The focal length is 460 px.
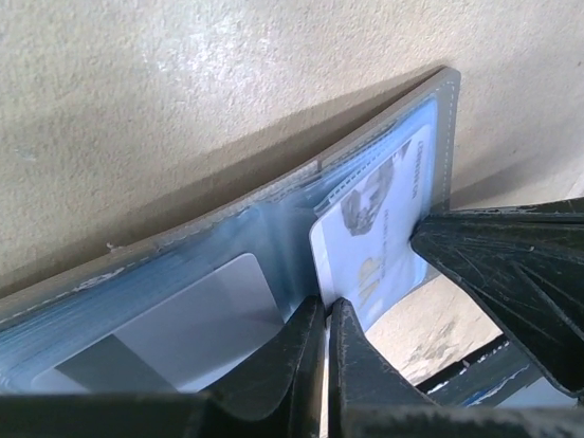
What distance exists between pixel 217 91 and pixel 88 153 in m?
0.031

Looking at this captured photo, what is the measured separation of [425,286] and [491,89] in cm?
9.9

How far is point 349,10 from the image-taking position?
0.364 feet

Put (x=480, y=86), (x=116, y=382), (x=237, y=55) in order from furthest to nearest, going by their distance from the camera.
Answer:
(x=480, y=86)
(x=116, y=382)
(x=237, y=55)

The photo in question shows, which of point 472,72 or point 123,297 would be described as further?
point 472,72

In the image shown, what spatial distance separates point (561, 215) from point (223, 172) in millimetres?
105

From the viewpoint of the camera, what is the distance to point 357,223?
0.444 ft

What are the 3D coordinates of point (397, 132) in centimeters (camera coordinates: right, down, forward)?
(3.1, -2.5, 13.1)

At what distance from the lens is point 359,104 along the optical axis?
0.129 meters

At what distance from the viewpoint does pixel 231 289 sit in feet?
0.413

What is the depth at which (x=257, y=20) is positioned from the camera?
0.337 feet

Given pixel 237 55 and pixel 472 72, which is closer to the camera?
pixel 237 55

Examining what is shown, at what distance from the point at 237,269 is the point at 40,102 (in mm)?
57

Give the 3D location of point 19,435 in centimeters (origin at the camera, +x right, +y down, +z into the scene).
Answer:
(-1.9, 1.5, 3.3)

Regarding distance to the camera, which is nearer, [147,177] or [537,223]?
[147,177]

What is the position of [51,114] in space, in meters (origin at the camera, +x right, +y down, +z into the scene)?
(-0.046, -0.020, 0.095)

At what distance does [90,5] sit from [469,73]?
109 mm

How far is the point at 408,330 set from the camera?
232mm

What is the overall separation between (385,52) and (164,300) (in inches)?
3.44

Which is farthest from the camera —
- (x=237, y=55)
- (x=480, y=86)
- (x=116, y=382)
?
(x=480, y=86)

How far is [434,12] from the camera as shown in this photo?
0.404 ft

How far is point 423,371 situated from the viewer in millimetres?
277

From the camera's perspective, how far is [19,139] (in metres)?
0.095
